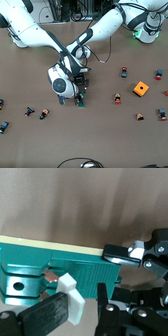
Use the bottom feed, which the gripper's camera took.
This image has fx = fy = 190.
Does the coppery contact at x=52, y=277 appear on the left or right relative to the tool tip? left
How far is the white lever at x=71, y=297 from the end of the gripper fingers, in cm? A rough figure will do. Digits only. 2
